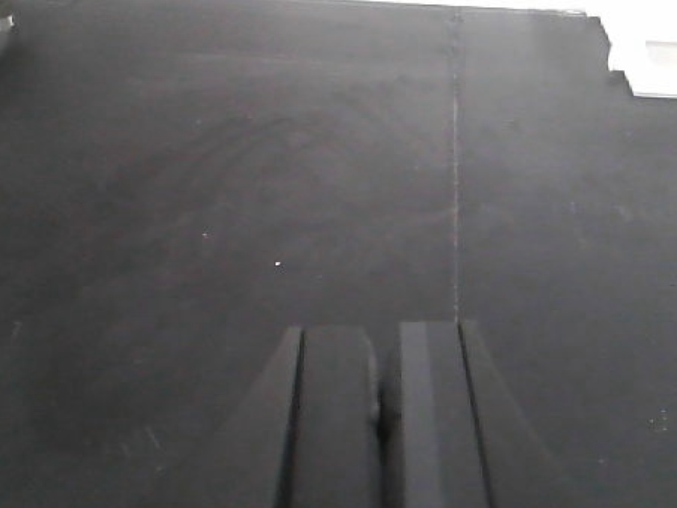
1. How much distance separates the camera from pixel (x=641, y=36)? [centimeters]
~51.0 centimeters
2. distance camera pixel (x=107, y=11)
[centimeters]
~69.7 centimeters
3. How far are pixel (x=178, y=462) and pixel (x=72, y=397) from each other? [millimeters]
~59 millimeters
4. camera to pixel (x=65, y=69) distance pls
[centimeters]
~58.8 centimeters
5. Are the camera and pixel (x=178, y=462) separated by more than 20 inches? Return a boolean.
False
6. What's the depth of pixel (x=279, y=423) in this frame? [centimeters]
~9.0 centimeters
